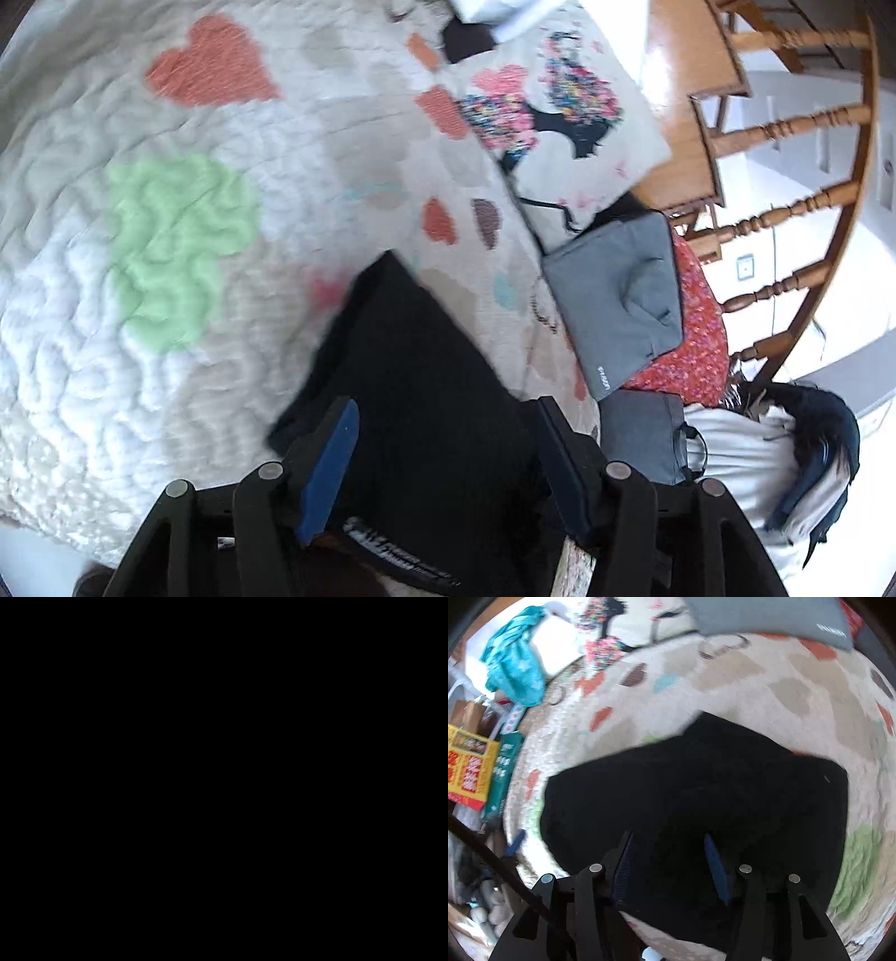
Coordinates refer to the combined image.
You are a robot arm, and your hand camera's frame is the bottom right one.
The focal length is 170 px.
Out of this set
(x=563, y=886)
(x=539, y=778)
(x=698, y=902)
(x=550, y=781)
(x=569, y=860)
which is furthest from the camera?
(x=539, y=778)

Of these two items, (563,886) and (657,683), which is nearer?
(563,886)

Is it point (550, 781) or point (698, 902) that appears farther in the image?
point (550, 781)

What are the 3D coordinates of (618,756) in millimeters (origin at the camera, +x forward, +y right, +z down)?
(208, -65, -42)

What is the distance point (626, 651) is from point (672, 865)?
19.65 inches

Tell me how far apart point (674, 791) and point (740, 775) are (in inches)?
2.50

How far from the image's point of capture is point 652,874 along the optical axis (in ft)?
0.51

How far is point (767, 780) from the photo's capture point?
0.439 ft

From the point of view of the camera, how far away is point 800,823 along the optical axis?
115 millimetres

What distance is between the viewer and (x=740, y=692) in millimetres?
188

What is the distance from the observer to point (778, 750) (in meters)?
0.14

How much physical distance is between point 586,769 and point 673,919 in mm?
216

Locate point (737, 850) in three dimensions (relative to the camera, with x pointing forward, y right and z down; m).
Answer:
(0.128, 0.056, 0.050)

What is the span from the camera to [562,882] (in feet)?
0.21

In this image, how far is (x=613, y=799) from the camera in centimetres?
18.9

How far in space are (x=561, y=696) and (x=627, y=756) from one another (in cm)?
48.7

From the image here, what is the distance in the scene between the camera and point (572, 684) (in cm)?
45.9
